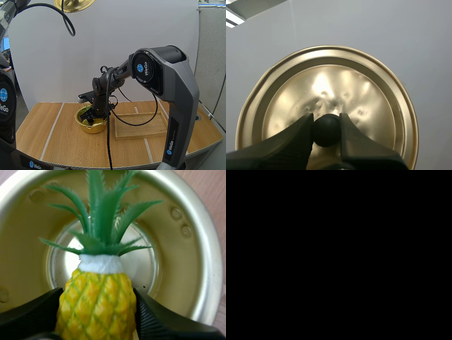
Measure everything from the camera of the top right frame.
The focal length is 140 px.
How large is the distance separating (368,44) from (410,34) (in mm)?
93

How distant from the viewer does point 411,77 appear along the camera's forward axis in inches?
12.45

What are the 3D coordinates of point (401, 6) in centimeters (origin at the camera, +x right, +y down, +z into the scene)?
(12.8, -16.5, 28.9)

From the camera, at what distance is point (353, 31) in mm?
287

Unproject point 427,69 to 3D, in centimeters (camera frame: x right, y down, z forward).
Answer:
(19.7, -3.5, 31.3)

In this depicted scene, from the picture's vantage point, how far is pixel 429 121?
36.5cm

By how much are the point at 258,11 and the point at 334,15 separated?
164 mm

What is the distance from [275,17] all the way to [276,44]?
0.054 metres

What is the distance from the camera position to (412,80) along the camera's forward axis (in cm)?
32.0

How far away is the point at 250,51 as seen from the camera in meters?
0.269

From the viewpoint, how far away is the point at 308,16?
282 mm

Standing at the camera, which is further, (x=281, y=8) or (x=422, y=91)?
(x=422, y=91)

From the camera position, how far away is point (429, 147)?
0.381 m

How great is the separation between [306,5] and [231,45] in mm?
166

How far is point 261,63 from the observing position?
0.273m

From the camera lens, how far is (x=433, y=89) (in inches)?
13.08

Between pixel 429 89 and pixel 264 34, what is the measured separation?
0.391 m

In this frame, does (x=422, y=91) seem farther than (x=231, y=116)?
Yes

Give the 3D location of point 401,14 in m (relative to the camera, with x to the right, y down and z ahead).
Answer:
(0.127, -0.148, 0.288)

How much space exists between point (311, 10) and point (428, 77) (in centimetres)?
30.3
